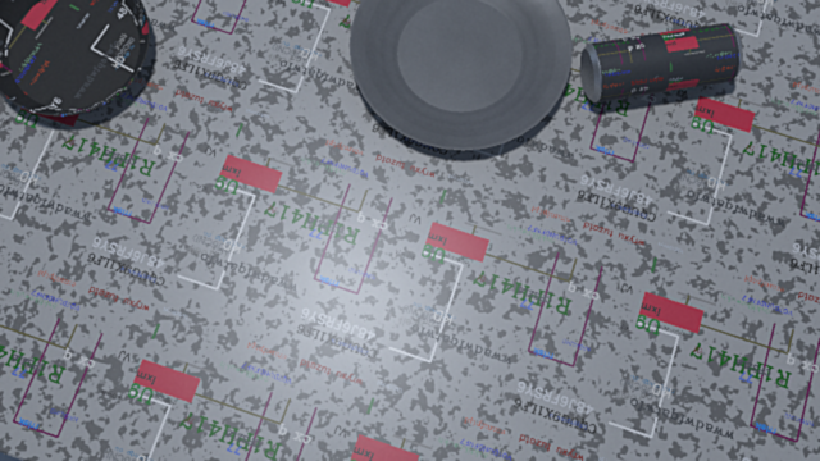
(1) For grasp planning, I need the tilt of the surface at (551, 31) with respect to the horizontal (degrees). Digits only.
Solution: 25
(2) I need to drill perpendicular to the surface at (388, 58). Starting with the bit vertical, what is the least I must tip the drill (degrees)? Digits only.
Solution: 22
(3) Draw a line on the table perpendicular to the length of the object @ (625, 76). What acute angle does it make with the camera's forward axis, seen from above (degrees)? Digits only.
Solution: 10
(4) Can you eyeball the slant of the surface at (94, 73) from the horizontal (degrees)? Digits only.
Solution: 0
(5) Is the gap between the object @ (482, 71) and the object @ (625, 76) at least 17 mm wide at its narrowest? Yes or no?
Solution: No
